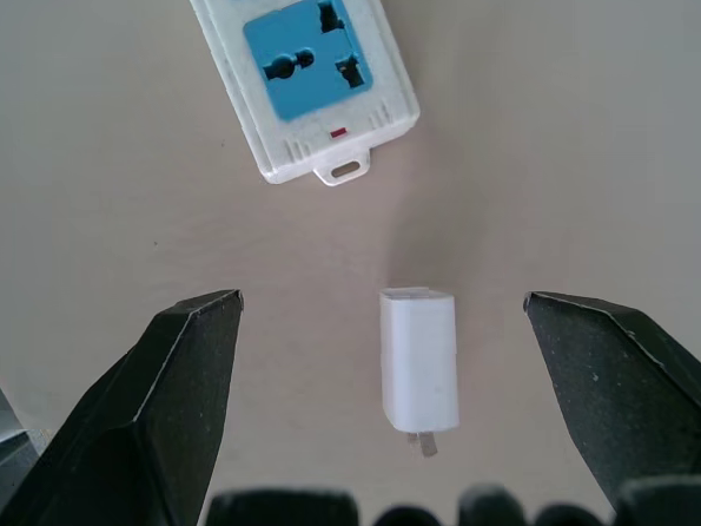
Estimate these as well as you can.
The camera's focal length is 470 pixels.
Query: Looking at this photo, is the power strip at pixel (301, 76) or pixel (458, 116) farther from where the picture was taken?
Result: Pixel (458, 116)
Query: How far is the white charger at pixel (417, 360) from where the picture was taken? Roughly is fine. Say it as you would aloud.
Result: Sixteen centimetres
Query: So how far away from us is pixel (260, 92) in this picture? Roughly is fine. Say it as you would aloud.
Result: Fifteen centimetres
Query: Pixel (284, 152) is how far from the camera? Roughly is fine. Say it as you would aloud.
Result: Fifteen centimetres
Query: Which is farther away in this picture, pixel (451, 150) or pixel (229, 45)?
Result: Pixel (451, 150)
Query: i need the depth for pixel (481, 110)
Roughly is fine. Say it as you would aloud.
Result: Twenty centimetres
